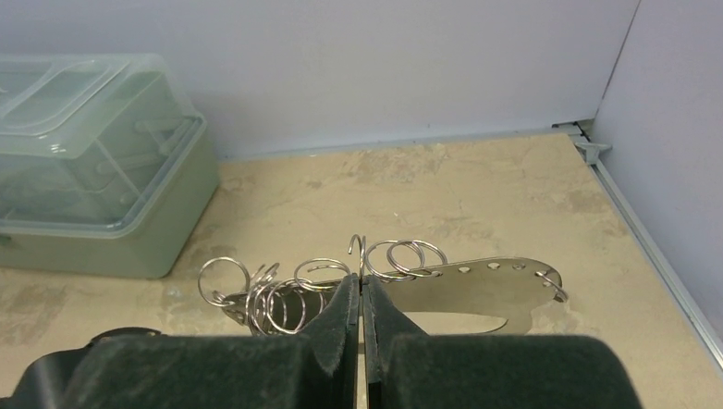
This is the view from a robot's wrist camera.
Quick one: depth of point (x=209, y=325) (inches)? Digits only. 18.1
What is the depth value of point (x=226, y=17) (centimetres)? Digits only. 53.3
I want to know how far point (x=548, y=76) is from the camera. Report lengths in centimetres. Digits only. 60.6
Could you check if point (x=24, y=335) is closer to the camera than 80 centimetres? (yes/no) Yes
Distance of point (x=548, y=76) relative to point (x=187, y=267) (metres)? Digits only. 0.588
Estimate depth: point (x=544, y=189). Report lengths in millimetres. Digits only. 557
